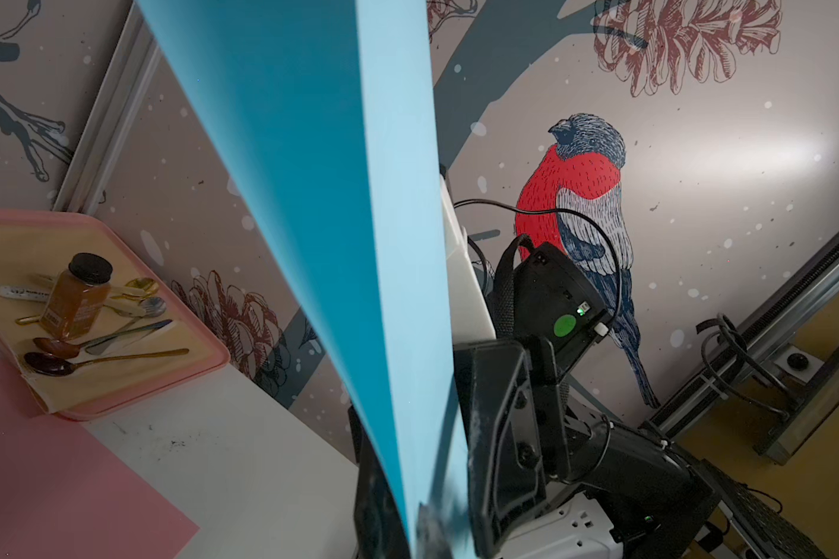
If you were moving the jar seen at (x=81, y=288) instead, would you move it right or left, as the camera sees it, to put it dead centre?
right
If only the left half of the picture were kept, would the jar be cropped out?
no
